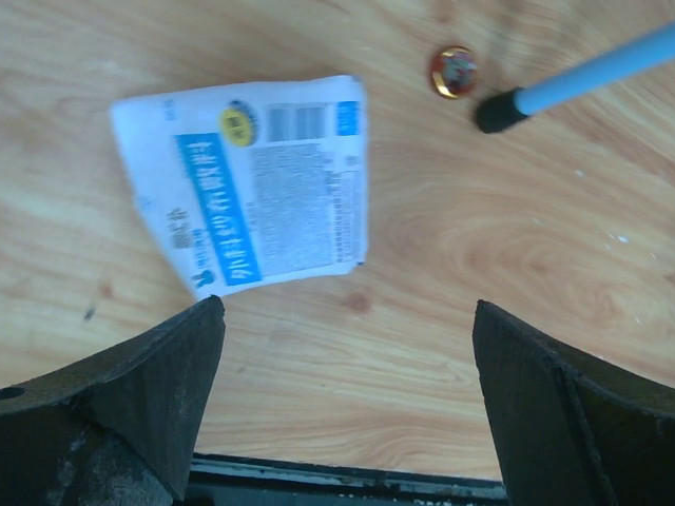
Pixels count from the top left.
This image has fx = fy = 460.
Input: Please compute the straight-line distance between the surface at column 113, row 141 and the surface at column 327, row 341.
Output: roughly 6.0 inches
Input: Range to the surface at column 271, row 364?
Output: roughly 10.3 inches
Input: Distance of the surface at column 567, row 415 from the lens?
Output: roughly 3.3 inches
